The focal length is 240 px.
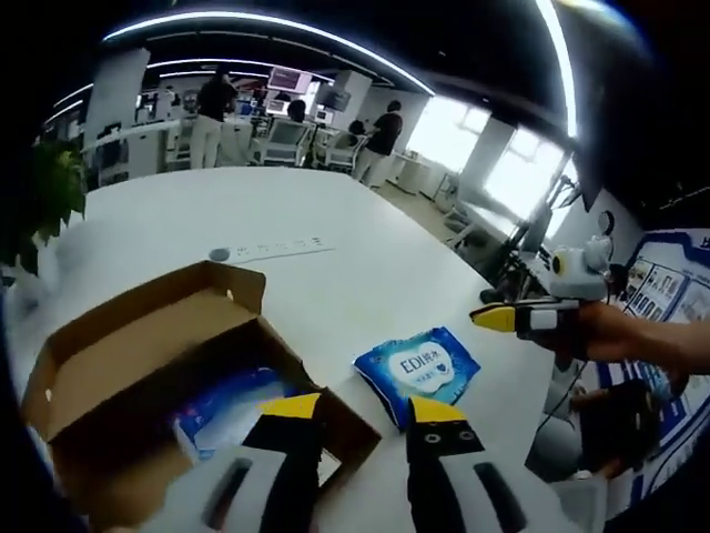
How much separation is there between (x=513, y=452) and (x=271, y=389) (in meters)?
0.377

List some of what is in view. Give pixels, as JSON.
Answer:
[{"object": "open box", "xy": [133, 344]}]

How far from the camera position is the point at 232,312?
20.6 centimetres

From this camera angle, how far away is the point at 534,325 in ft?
0.654

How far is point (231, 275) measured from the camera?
0.774 ft

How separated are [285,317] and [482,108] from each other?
16.766 ft

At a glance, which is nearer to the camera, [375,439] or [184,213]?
[375,439]

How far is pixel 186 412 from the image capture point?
134 mm

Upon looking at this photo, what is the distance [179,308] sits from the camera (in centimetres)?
22.2

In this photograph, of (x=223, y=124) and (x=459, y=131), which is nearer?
(x=223, y=124)

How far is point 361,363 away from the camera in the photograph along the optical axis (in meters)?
0.270

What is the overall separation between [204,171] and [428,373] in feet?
2.970

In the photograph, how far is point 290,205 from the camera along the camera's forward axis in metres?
0.590

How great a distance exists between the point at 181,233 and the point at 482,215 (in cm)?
206.7

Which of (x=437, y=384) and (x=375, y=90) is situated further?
(x=375, y=90)

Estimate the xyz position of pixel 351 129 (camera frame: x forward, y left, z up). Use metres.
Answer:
(2.275, 0.169, 1.865)

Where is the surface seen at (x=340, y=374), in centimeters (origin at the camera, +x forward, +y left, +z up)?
(28.5, 3.3, -11.1)

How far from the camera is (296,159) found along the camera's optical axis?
227.9 cm
